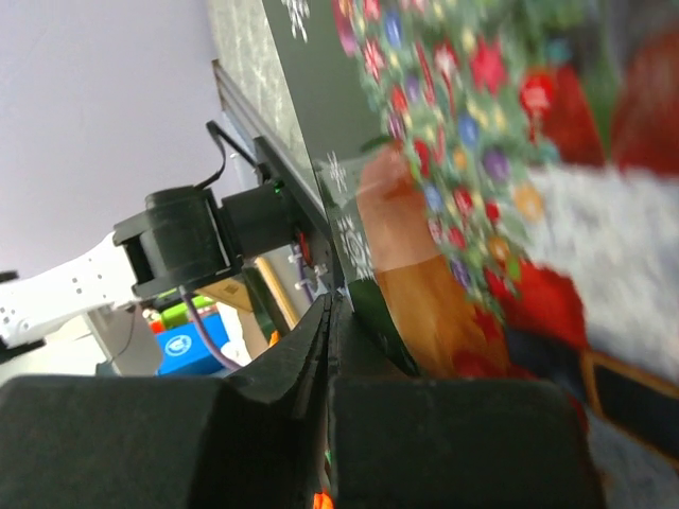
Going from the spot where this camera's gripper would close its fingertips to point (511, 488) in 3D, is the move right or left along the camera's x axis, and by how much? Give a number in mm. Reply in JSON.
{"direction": "right", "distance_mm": 17}

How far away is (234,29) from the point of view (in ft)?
1.334

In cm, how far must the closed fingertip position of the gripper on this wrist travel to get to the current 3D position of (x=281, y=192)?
25.4

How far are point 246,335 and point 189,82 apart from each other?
65.7cm

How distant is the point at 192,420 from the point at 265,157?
1.374 feet

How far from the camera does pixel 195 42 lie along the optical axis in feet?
1.764

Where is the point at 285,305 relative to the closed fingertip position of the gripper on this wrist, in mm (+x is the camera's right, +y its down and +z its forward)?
(-89, 64, 489)

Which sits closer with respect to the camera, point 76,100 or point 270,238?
point 270,238

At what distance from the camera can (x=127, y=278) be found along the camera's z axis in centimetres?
35.1

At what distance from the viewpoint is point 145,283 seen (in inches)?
13.61

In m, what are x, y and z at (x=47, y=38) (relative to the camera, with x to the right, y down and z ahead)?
(-0.342, -0.243, 0.469)

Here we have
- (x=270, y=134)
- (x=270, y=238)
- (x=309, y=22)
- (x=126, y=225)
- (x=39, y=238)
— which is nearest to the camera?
(x=309, y=22)

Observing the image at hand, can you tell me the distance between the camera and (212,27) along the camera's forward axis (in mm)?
498

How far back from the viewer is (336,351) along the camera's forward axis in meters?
0.093

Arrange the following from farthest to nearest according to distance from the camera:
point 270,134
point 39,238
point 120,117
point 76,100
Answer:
point 39,238
point 120,117
point 76,100
point 270,134

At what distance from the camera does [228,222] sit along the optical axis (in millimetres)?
366

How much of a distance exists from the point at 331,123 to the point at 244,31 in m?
0.349

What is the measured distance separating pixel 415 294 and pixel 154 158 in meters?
0.624

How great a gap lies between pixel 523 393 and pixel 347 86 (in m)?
0.061

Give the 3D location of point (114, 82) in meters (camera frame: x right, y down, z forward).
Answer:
(-0.298, -0.217, 0.525)

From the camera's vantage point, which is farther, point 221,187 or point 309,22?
point 221,187

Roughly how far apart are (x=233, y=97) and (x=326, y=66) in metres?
0.489

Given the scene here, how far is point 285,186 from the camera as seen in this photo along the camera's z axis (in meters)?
0.387

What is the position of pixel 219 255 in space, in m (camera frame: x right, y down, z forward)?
(-0.109, 0.002, 0.354)

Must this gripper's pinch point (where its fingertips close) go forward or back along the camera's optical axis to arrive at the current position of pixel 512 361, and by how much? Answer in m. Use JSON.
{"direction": "back", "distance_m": 0.088}

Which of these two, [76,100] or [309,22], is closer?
[309,22]

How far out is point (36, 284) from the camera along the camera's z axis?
1.244 ft
